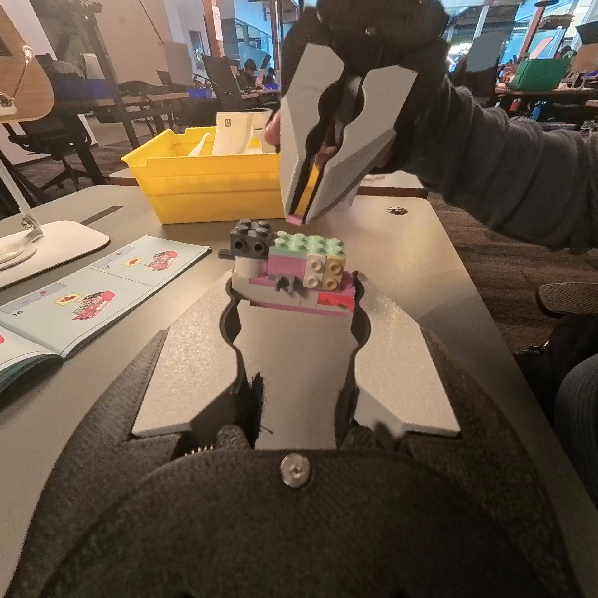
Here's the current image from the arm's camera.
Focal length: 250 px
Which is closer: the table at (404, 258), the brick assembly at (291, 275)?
The brick assembly.
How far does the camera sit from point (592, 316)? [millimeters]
308 millimeters.
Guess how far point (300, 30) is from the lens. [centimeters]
14.1 centimeters.
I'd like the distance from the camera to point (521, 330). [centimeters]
109.6 centimeters.
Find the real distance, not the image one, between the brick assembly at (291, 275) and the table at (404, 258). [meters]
0.259 meters.
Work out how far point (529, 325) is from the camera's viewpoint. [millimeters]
1114 millimeters.
